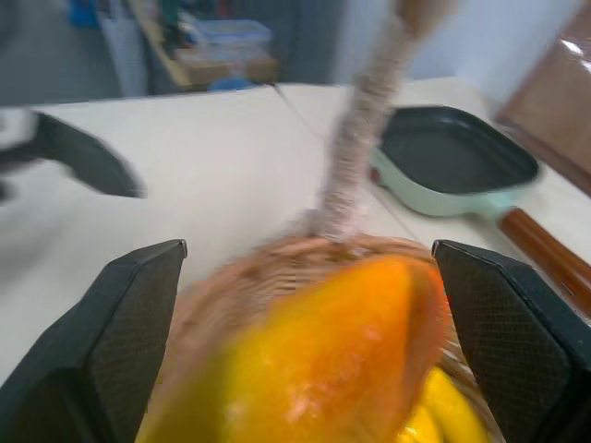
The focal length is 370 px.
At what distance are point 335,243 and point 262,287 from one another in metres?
0.04

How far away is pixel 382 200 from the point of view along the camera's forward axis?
1.351 feet

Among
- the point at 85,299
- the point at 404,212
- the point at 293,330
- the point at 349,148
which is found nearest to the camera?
the point at 85,299

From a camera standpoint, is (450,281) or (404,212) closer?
(450,281)

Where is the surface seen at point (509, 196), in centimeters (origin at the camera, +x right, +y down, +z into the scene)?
(22.4, -2.6, 36.9)

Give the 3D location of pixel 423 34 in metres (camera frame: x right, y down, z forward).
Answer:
(0.041, -0.058, 0.112)

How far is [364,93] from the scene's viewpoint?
0.13 metres

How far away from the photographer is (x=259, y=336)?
8.9cm

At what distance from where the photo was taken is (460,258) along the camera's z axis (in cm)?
9.1

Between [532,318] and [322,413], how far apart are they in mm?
47

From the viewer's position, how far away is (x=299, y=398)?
0.08 meters

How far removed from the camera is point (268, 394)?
80 mm

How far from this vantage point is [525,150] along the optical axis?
0.45m

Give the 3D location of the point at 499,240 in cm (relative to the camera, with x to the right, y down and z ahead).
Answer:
(21.8, 2.0, 37.6)

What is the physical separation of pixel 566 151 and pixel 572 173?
0.04m

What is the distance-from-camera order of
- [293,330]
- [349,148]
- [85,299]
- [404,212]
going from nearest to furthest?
[85,299], [293,330], [349,148], [404,212]

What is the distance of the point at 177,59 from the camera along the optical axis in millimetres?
1161

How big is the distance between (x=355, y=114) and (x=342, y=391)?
0.09 m

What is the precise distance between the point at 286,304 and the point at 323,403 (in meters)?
0.03

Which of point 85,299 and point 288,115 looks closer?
point 85,299

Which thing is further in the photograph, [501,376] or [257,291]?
[257,291]

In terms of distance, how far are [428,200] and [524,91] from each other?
37.6 centimetres

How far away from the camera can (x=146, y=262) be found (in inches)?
3.06
